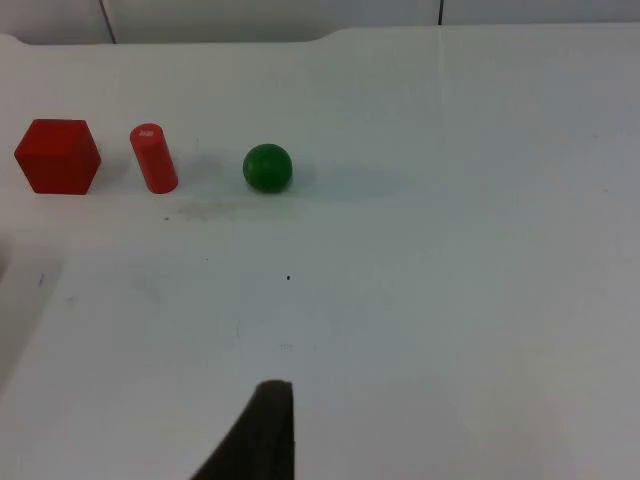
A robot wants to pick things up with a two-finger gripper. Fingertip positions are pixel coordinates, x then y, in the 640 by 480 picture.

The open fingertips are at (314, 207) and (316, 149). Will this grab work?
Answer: No

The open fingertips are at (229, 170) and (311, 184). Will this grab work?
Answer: Yes

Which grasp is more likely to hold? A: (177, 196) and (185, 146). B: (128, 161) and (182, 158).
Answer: B

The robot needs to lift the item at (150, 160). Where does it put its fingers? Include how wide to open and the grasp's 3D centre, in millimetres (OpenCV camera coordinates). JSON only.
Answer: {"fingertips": [[126, 167], [182, 152]], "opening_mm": 50, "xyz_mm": [-147, -87, 548]}

